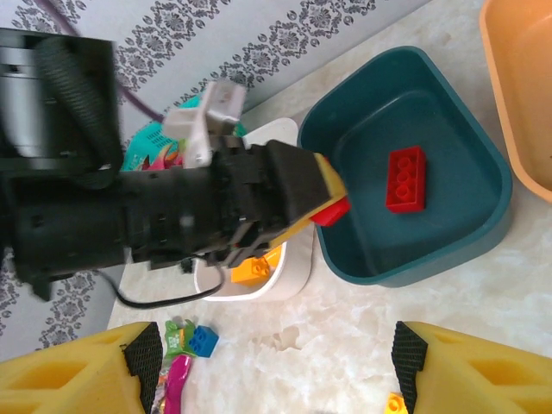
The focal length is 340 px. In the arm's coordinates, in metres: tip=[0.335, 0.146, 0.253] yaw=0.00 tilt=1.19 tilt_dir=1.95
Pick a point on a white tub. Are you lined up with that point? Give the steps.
White tub: pixel (293, 272)
Where the gripper would land if lowered straight down: (505, 396)
Error right in the picture: about -0.154 m
Error up in the picture: about 0.128 m
Picture right, in the arm's axes = (cos(yaw), sin(yaw)) = (cos(0.00), sin(0.00)) = (1.000, 0.000)
Picture up, in the arm's axes = (-sin(yaw), cos(yaw)) = (0.000, 1.000)
Move = error right * picture right + error up * picture up = -0.154 * (1.000, 0.000) + 0.128 * (0.000, 1.000) = (-0.154, 0.128) m
New position = tip + move = (0.335, 0.146) + (-0.154, 0.128) = (0.181, 0.274) m
Distance to move = sqrt((-0.154)^2 + 0.128^2) = 0.200 m
Lined up (within 0.02 m)? 0.200 >= 0.02, so no
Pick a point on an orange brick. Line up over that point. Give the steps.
Orange brick: pixel (253, 269)
Where the gripper would land if lowered straight down: (505, 396)
Error right in the picture: about -0.227 m
Error up in the picture: about 0.156 m
Picture right, in the arm's axes = (cos(yaw), sin(yaw)) = (cos(0.00), sin(0.00)) = (1.000, 0.000)
Picture up, in the arm's axes = (-sin(yaw), cos(yaw)) = (0.000, 1.000)
Move = error right * picture right + error up * picture up = -0.227 * (1.000, 0.000) + 0.156 * (0.000, 1.000) = (-0.227, 0.156) m
New position = tip + move = (0.335, 0.146) + (-0.227, 0.156) = (0.108, 0.302) m
Distance to move = sqrt((-0.227)^2 + 0.156^2) = 0.275 m
Lined up before moving (within 0.02 m)? 0.275 >= 0.02, so no
